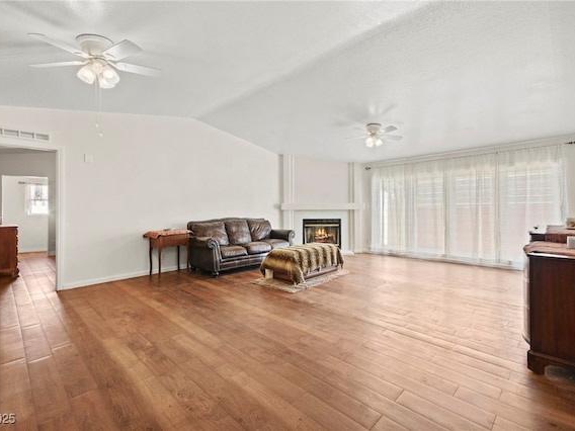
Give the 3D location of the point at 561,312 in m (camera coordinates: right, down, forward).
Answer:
(1.82, 0.64, 1.86)

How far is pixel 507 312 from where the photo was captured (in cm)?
303

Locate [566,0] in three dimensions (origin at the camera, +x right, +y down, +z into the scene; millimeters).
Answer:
(1982, -1531, 1980)

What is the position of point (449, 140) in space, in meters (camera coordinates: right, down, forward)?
(3.03, -1.41, 5.16)

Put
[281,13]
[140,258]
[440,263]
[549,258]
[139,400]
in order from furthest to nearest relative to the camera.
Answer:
[440,263] > [140,258] > [281,13] > [549,258] > [139,400]

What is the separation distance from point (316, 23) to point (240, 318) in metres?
2.91

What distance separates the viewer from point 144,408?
1550 mm

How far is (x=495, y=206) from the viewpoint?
17.6 ft

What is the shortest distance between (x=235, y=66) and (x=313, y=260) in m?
2.90

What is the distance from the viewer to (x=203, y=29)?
238 centimetres

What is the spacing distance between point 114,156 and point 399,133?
4.86 metres

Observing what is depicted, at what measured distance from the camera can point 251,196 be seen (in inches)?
250

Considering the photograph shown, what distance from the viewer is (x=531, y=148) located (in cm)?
505

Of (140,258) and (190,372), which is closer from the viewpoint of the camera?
(190,372)

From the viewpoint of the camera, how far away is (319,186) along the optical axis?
23.7 ft

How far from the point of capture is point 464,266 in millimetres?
5421

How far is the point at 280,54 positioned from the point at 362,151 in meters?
3.88

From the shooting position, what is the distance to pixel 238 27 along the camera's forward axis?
2.40 m

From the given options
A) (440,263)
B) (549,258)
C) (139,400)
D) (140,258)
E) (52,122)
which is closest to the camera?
(139,400)

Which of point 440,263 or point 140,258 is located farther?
point 440,263

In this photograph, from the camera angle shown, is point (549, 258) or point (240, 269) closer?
point (549, 258)

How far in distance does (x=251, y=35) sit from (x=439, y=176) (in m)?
5.21

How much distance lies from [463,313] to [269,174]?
4880 millimetres
